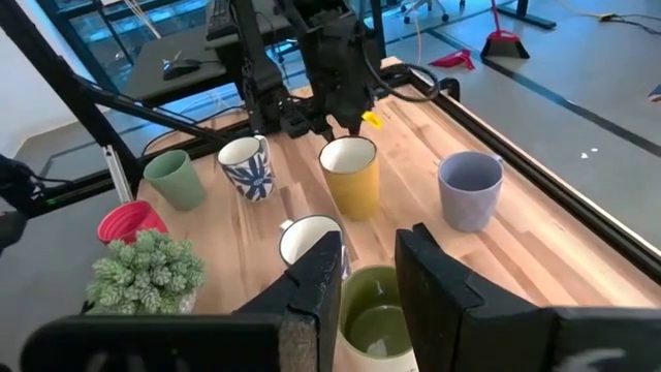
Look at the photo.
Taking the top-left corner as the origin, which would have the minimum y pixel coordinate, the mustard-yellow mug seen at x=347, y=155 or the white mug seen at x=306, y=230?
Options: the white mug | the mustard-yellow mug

the mustard-yellow mug

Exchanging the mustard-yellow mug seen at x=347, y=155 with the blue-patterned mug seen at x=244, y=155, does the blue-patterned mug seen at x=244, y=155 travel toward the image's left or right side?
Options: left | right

right

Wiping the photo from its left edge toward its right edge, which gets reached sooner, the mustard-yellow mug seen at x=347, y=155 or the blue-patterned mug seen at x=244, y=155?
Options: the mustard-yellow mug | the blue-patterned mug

the blue-patterned mug

